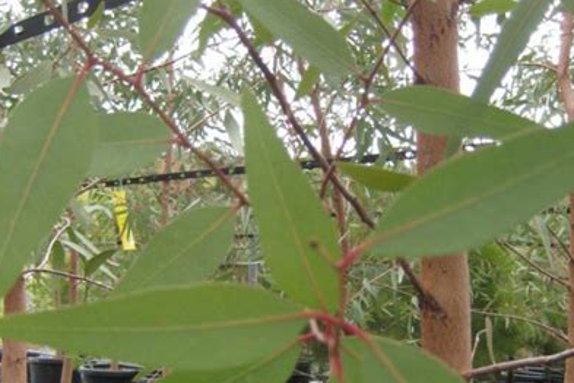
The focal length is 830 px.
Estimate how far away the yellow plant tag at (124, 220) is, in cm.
222.7
